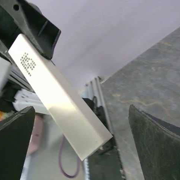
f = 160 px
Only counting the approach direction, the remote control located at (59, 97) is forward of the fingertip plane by 1.0 centimetres.
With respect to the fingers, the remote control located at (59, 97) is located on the left.
